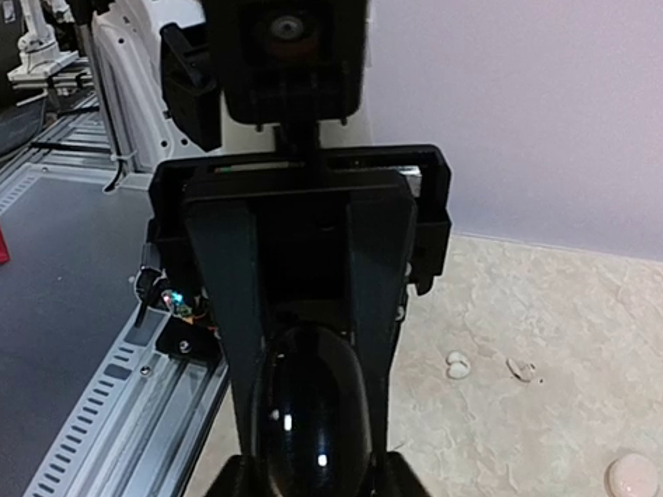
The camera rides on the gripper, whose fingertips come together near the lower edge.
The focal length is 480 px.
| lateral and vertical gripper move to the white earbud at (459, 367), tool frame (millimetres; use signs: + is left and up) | [-142, -209] |
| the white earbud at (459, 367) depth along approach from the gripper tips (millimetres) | 268 |
